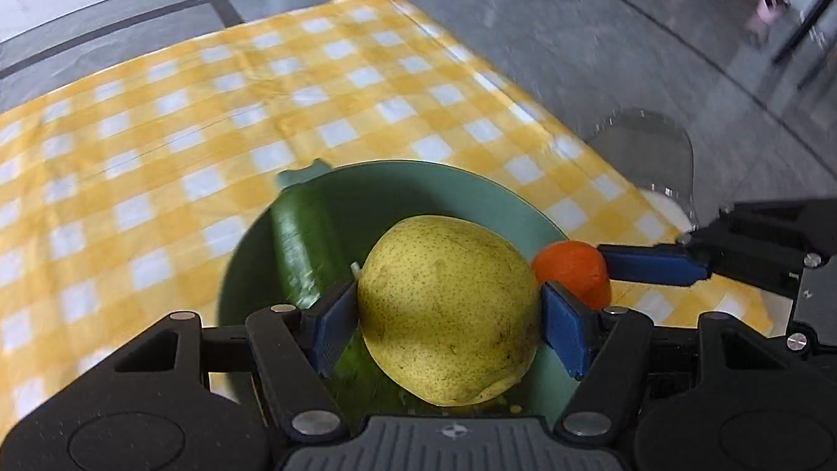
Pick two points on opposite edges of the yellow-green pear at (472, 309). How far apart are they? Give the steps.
Actual size ≈ 5.8 cm
Opposite edges: (358, 313), (540, 307)
Size in the image = sqrt((540 - 358)^2 + (313 - 307)^2) = 182 px
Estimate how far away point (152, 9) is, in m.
1.18
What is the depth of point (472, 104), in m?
0.46
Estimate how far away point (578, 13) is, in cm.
170.4
